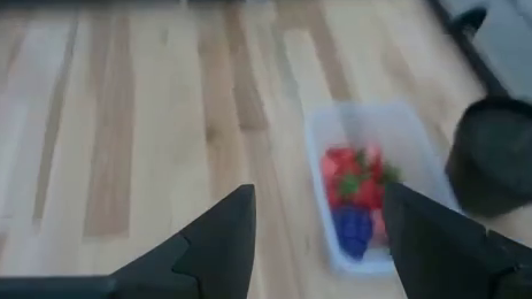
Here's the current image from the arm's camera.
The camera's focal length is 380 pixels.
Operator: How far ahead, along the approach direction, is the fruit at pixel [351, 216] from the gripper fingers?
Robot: ~21.4cm.
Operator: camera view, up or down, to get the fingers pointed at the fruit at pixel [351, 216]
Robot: Down.
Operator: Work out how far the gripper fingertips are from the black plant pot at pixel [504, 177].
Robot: ~32.5cm.
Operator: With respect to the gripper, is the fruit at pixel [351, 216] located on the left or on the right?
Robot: Right.
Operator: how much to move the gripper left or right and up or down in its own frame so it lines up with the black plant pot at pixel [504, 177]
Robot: Right 20.3cm, down 11.1cm.
